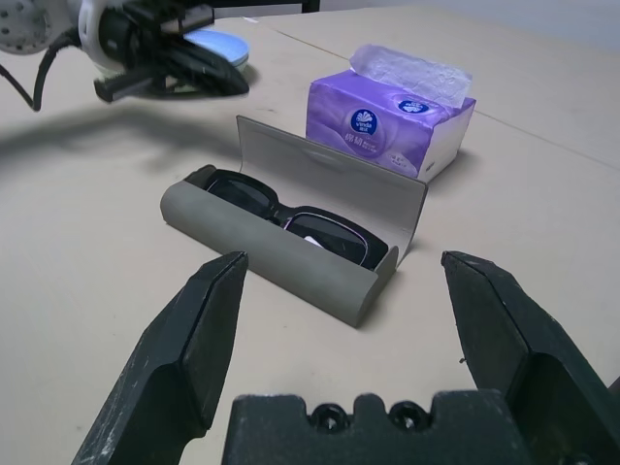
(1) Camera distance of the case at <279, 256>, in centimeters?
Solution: about 22.3cm
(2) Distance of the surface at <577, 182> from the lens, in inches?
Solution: about 14.1in
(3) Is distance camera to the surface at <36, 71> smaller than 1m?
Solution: yep
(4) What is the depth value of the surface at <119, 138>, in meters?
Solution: about 0.348m
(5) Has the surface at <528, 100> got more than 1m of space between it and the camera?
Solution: nope
